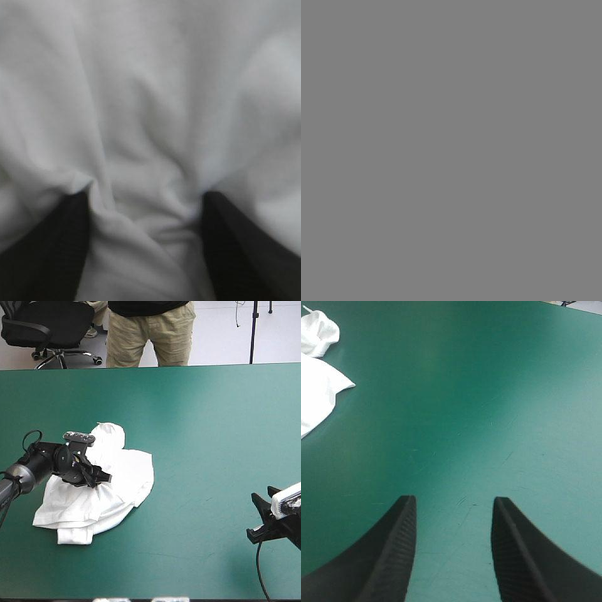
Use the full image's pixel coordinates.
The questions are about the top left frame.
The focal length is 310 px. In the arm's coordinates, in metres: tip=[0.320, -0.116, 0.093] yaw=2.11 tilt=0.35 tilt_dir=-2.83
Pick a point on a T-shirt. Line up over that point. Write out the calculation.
T-shirt: at (153, 91)
Spot straight below the gripper: (148, 214)
Gap right in the picture: about 0.002 m
Gap up in the picture: about 0.046 m
Picture right, in the arm's axes = (cos(yaw), sin(yaw)) = (cos(2.11), sin(2.11)) = (-0.513, 0.858)
Picture up, in the arm's axes = (-sin(yaw), cos(yaw)) = (-0.858, -0.513)
Move = gap right * picture right + gap up * picture up = 0.002 * (-0.513, 0.858) + 0.046 * (-0.858, -0.513) = (-0.040, -0.022) m
Goal = tip + move = (0.320, -0.116) + (-0.040, -0.022) = (0.280, -0.138) m
Distance to move = sqrt((-0.040)^2 + (-0.022)^2) = 0.046 m
Lined up before moving (within 0.02 m)? 0.046 >= 0.02, so no
